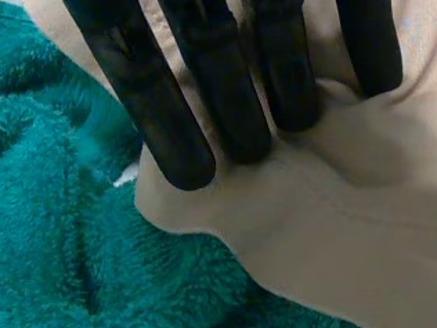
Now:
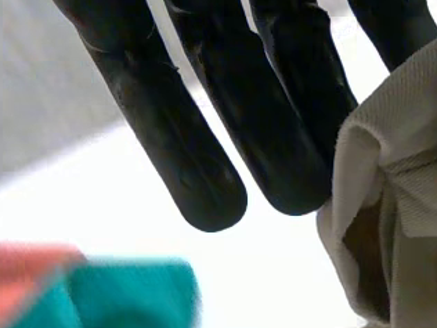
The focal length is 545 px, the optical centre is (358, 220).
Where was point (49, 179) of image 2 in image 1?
hidden
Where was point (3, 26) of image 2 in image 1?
out of view
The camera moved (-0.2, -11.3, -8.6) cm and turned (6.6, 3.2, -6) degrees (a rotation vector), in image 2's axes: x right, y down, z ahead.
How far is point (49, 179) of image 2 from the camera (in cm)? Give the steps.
Same point in image 1: hidden, so can't triangulate
Depth by eye ≈ 65.9 cm
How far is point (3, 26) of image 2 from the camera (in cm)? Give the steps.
Same point in image 1: out of view, so can't triangulate
Depth by eye ≈ 60.6 cm
